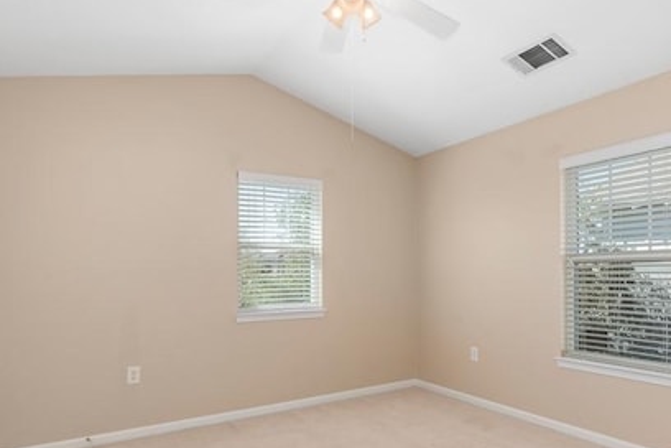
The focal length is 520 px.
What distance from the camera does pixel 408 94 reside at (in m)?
4.12

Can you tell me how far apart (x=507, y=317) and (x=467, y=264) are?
2.09 feet

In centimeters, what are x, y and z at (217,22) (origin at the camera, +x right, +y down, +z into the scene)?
(-70, -121, 335)

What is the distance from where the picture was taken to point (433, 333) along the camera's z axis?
4.95m

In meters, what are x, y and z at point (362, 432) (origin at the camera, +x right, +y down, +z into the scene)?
(0.21, 1.54, 3.71)

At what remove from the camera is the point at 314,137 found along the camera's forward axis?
186 inches

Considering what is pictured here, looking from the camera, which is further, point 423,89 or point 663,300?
point 423,89

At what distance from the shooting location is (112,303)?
3.81 metres

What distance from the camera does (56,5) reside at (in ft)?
9.54

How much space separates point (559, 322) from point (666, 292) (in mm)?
794

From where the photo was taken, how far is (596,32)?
2912 millimetres

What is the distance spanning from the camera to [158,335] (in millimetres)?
3933

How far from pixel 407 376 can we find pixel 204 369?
6.65 ft

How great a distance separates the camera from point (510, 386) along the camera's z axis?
401 centimetres

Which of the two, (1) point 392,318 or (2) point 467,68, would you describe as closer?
(2) point 467,68

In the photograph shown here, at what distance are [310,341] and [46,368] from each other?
1945mm

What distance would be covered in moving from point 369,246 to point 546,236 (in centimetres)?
171

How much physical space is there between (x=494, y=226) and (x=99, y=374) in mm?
3216

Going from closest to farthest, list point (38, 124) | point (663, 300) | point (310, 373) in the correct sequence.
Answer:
point (663, 300), point (38, 124), point (310, 373)

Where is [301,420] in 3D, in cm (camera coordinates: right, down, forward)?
(-26, 157, 404)

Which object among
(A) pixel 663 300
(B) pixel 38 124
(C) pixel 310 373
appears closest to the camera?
(A) pixel 663 300

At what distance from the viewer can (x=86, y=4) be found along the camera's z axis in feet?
9.61
